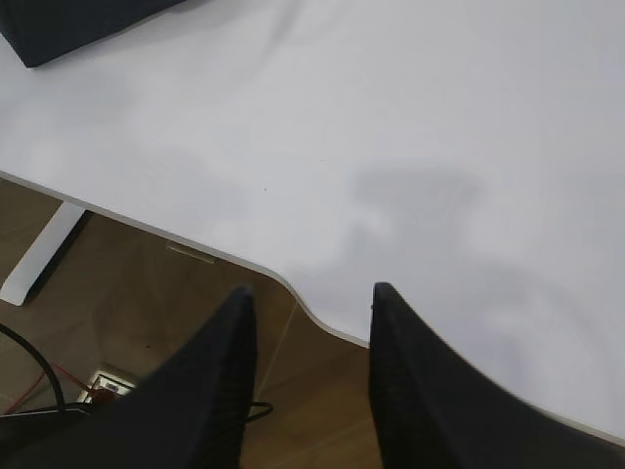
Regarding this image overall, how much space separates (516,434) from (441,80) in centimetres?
43.8

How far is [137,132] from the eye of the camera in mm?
428

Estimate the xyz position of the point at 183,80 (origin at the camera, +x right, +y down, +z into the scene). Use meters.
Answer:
(-0.125, -0.129, 0.456)

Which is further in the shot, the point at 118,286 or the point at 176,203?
the point at 118,286

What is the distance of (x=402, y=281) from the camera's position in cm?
36.6

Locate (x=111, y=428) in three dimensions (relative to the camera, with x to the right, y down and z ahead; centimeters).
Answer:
(-2.7, 2.8, 6.4)

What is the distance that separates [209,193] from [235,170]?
0.031 metres

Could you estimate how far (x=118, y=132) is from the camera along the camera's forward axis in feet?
1.402

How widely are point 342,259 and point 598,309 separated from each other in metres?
0.192

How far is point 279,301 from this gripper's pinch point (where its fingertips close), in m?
1.042

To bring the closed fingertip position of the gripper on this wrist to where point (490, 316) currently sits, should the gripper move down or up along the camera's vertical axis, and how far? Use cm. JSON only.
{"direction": "down", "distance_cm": 4.8}

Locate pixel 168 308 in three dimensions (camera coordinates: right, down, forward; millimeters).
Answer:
(-342, 214, 1122)

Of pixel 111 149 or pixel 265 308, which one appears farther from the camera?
pixel 265 308

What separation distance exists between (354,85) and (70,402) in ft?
3.116

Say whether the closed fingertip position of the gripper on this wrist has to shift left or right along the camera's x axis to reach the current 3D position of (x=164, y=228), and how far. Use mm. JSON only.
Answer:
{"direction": "left", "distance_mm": 119}

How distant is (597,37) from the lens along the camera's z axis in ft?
1.600

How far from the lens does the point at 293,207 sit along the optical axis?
39.5 centimetres

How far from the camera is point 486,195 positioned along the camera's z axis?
401 mm

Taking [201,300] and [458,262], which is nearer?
[458,262]

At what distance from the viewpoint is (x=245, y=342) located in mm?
101

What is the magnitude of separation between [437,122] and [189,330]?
0.844 meters

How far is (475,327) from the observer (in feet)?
1.147

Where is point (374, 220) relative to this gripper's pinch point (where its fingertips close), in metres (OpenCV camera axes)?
(0.050, -0.023, 0.269)

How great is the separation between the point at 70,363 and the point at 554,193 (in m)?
1.045

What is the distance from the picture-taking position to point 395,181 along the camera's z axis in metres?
0.407
